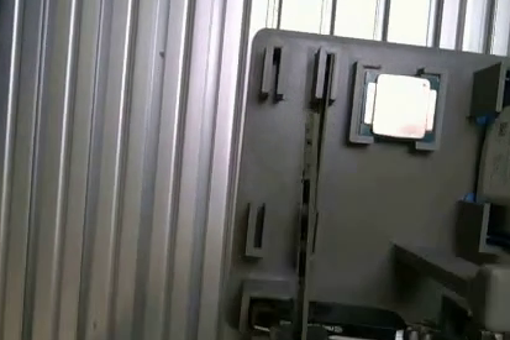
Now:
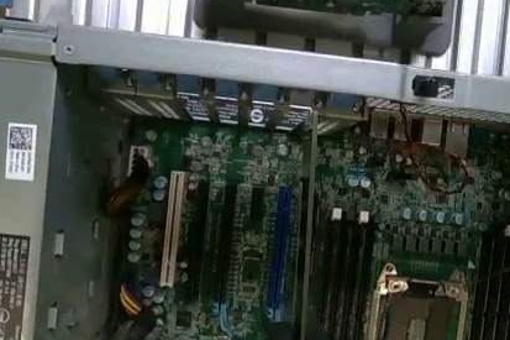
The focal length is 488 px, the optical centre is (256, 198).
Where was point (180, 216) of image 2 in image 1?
out of view
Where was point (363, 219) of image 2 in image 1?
out of view
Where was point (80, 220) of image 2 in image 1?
out of view
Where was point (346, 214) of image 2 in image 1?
out of view
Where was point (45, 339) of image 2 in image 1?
out of view
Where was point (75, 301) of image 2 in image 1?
out of view
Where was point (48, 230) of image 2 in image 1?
out of view
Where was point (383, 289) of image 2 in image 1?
out of view
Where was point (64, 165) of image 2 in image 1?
out of view
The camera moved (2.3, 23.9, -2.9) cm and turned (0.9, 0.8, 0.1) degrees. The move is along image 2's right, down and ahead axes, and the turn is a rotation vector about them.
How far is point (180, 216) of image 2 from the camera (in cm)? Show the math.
In image 1: out of view, so can't triangulate
Estimated depth ~ 36.4 cm
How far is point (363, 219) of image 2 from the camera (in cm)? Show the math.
In image 1: out of view, so can't triangulate
Estimated depth ~ 36.3 cm
